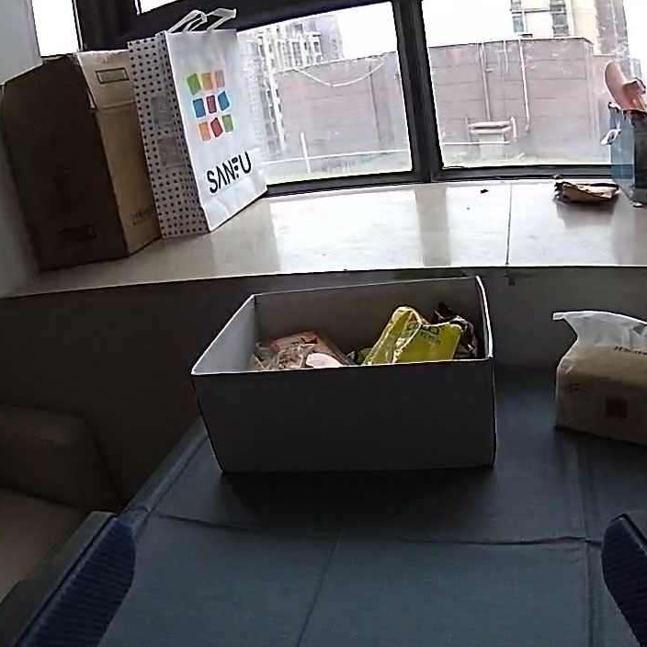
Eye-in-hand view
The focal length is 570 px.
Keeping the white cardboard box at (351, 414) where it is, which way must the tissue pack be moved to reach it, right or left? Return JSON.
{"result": "left"}
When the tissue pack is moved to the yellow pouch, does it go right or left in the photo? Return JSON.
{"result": "left"}
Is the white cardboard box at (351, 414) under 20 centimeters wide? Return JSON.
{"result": false}
